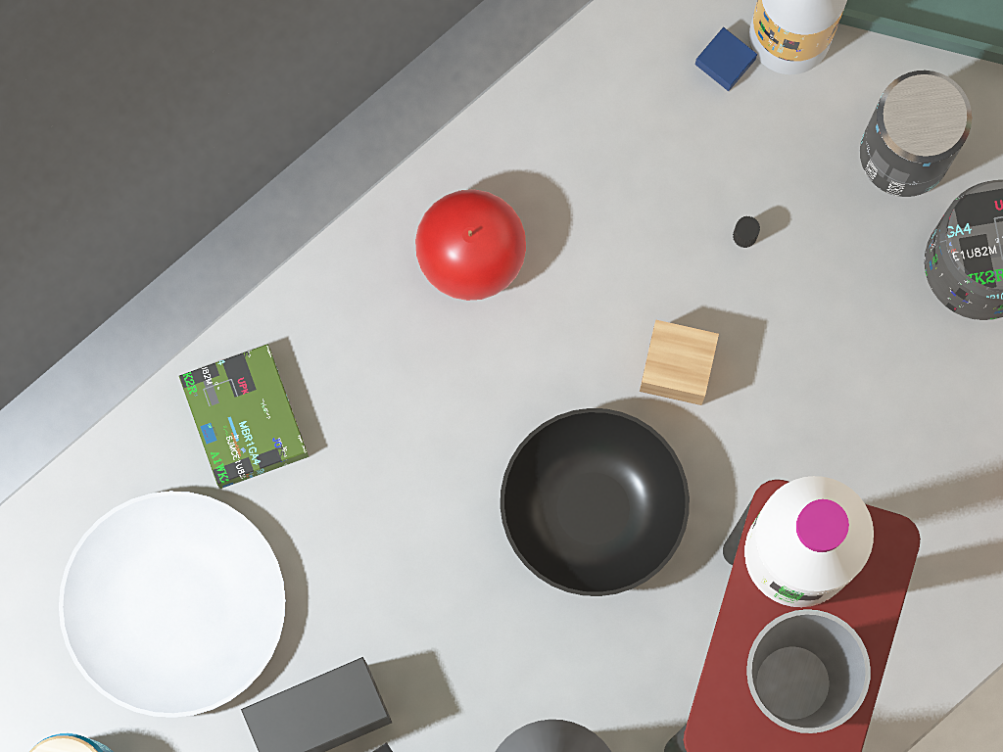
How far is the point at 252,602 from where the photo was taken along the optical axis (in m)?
2.382

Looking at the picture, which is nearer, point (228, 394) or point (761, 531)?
point (761, 531)

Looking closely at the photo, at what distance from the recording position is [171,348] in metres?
3.029

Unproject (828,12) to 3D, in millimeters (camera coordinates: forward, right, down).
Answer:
(2305, 224, -250)

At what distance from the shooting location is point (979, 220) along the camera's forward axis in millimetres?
2318

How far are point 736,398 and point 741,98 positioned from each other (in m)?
0.221

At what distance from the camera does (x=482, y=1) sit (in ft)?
10.098

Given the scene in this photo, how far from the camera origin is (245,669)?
236.4cm

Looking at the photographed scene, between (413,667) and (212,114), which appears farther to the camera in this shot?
(212,114)

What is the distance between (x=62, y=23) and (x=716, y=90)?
0.500 metres

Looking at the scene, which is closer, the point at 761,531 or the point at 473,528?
the point at 761,531

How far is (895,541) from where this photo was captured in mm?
2114

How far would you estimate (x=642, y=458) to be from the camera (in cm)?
239.2

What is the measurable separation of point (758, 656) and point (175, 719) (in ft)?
1.706

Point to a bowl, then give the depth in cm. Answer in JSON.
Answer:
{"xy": [171, 604], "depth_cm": 238.8}

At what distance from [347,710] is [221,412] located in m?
0.240

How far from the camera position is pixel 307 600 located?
239.2 cm

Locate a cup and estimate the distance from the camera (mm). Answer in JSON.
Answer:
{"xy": [808, 671], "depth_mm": 2098}

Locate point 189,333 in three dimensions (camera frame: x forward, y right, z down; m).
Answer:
(3.031, -0.282, -0.038)
